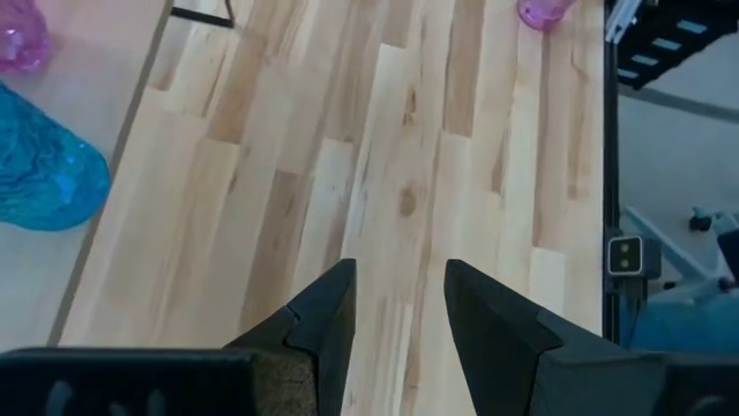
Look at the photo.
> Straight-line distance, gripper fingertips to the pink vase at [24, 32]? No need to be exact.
0.29 m
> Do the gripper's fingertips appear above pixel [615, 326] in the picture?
yes
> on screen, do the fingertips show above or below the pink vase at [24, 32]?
below
